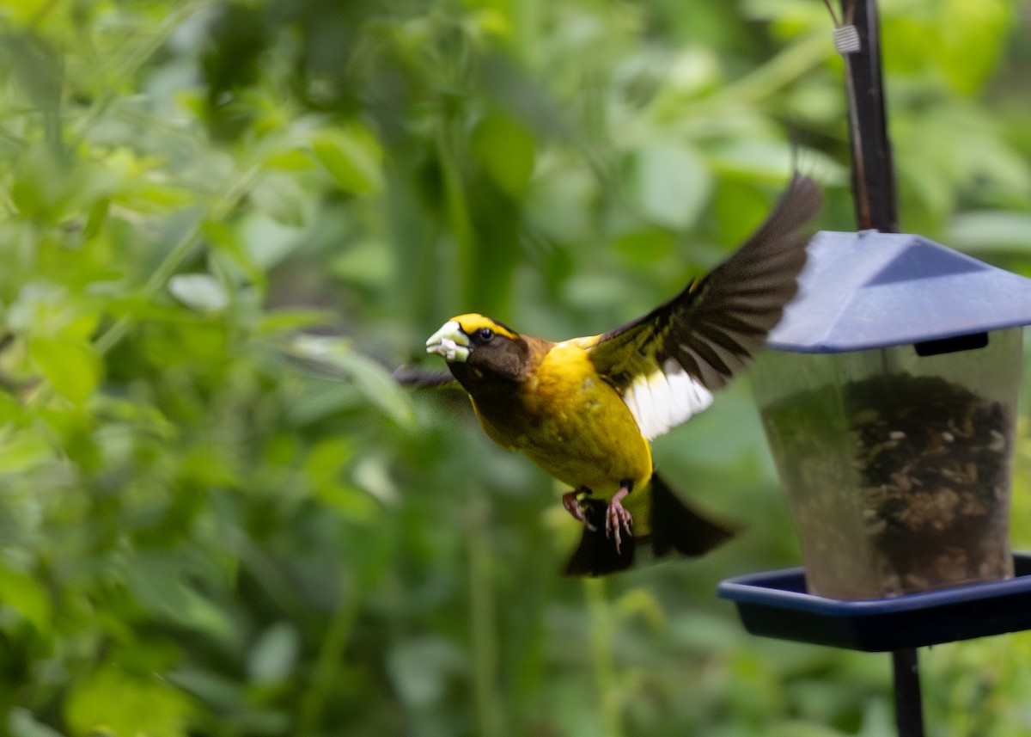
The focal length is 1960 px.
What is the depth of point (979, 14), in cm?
134.1
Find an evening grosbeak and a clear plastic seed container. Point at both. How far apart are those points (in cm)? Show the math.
Evening grosbeak: at (630, 388), depth ≈ 97.9 cm
Clear plastic seed container: at (897, 462), depth ≈ 103.6 cm
Gap in the image plane ≈ 15.0 cm
Depth gap = 103.6 - 97.9 = 5.7 cm
Total distance = sqrt(gap in the image plane^2 + depth gap^2) = sqrt(15.0^2 + 5.7^2) = 16.0 cm
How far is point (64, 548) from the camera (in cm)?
106.2
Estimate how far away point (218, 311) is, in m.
1.088
